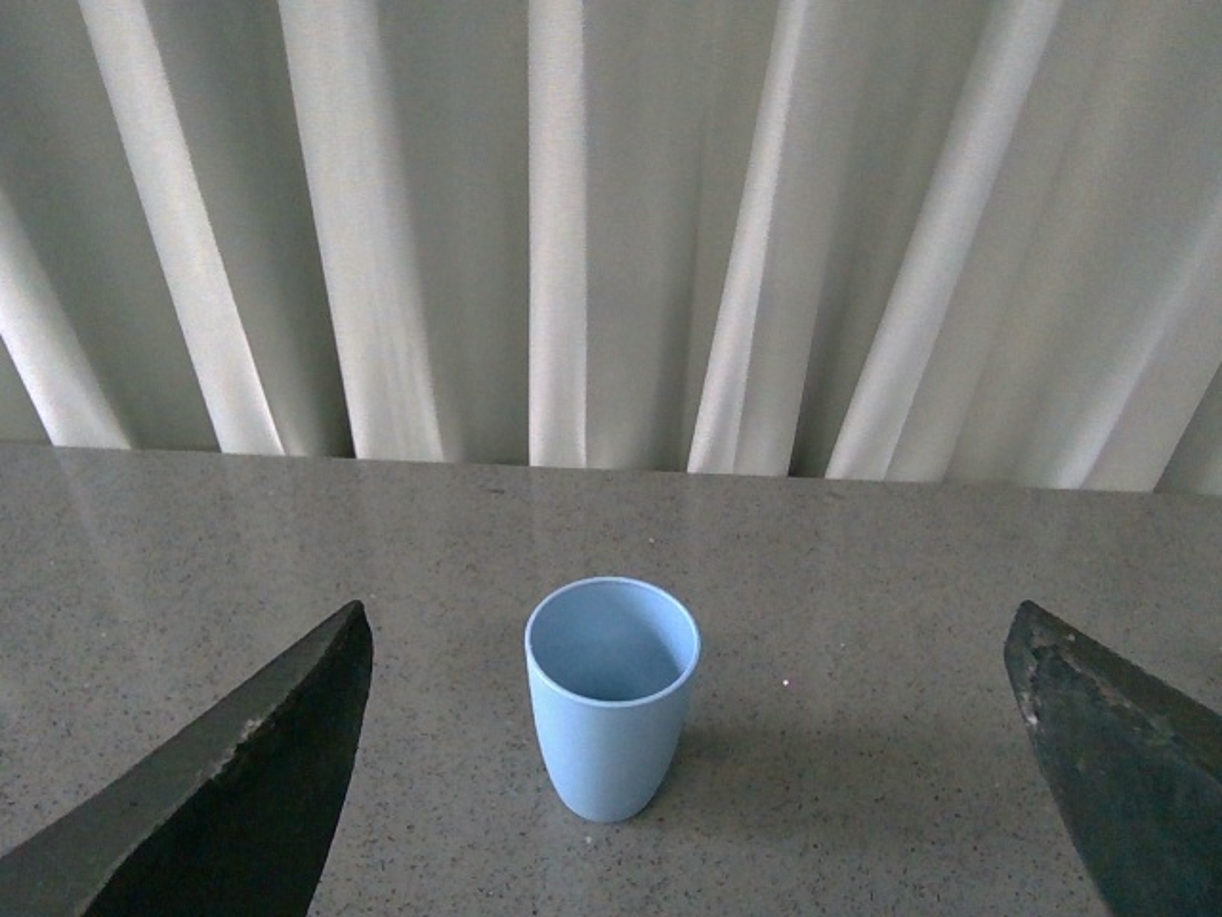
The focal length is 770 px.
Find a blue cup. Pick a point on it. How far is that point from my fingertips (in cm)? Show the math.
Where the fingertips would meet: pixel (676, 631), depth ≈ 10.2 cm
Blue cup: pixel (613, 644), depth ≈ 38.5 cm
Forward = object depth - fingertip depth = 38.5 - 10.2 = 28.3 cm
Right of the fingertips ≈ -0.7 cm
Down from the fingertips ≈ 6.7 cm
Straight-line distance = sqrt(forward^2 + right^2 + down^2) = sqrt(28.3^2 + (-0.7)^2 + 6.7^2) = 29.1 cm
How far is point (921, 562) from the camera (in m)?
0.55
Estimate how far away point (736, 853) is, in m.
0.36
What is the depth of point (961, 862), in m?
0.36
